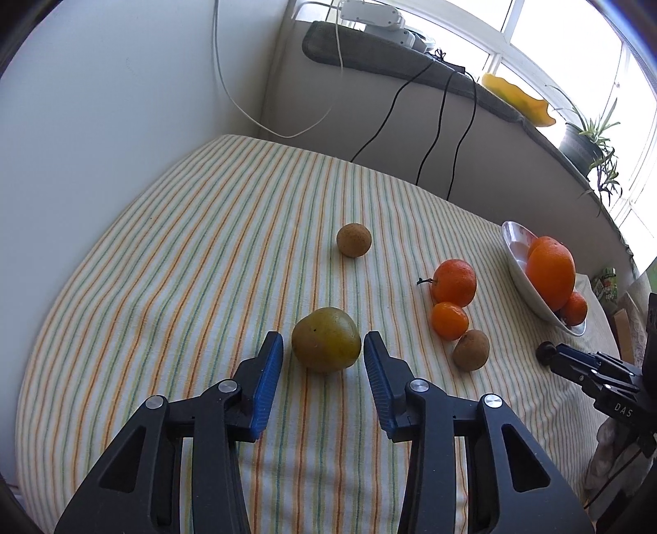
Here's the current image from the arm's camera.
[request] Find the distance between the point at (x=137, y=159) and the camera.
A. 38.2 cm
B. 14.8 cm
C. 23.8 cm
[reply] B
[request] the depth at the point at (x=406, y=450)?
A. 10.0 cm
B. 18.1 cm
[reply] A
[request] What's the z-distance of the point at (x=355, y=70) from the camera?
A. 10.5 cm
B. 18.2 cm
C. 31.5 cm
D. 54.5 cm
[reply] C
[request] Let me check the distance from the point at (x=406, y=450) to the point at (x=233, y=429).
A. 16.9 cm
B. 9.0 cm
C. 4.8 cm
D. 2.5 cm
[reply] B
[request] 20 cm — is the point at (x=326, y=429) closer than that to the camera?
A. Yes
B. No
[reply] A
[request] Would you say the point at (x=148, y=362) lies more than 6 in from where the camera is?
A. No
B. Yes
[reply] A
